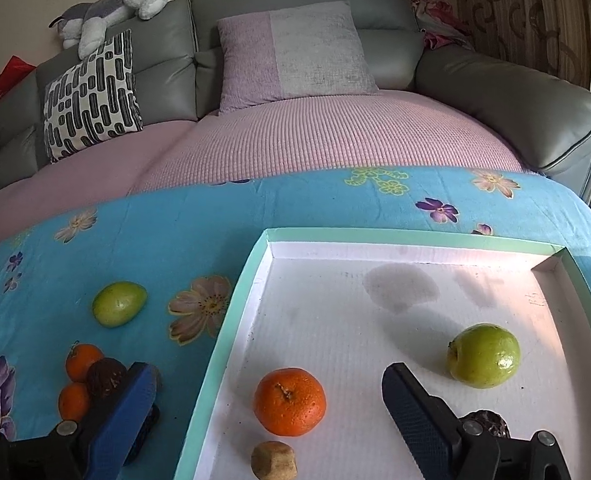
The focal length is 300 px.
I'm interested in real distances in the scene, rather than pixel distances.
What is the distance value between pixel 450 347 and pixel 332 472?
0.100 metres

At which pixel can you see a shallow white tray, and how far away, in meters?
(225, 336), 0.176 meters

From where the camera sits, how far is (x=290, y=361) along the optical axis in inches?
7.18

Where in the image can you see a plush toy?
[113, 3]

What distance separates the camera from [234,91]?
26.88 inches

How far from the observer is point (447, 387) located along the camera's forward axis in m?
0.153

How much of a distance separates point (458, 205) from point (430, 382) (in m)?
0.215

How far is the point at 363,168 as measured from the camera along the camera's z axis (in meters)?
0.379

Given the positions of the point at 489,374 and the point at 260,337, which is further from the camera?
the point at 260,337

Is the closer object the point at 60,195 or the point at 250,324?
the point at 250,324

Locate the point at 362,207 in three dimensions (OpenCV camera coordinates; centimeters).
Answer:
(7.1, -3.5, 30.8)

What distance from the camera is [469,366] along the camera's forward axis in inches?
5.32

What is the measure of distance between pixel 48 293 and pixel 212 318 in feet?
0.771

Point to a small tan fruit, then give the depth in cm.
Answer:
(274,463), 11.4 cm

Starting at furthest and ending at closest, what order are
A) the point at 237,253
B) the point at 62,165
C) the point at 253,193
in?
the point at 62,165 → the point at 253,193 → the point at 237,253

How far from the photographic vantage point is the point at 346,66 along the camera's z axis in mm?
651

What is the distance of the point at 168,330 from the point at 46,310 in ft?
0.590

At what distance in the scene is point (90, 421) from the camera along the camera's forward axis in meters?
0.057

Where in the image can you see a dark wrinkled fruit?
[487, 426]

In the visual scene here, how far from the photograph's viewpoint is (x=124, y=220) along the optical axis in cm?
35.2

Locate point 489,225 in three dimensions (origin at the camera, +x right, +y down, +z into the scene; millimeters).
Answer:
(208, -24, 272)

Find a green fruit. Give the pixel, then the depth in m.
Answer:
[119,303], 0.213 m
